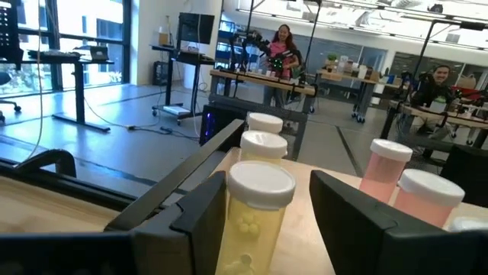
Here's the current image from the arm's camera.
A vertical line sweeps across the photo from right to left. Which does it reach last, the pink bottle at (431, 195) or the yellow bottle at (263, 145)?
The yellow bottle
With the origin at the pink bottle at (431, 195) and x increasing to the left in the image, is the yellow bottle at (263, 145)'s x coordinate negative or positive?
Positive
